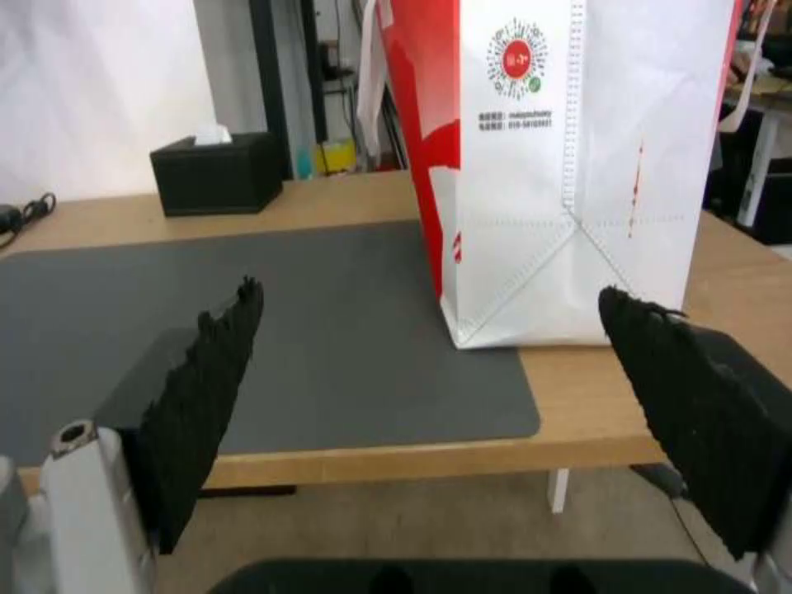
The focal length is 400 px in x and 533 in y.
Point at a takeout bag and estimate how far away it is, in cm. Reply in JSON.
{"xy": [570, 166], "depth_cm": 33.6}
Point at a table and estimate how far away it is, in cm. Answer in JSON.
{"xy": [743, 288], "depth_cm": 44.9}
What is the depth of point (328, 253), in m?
0.596
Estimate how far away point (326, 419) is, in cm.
36.2
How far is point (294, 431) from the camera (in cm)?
35.3
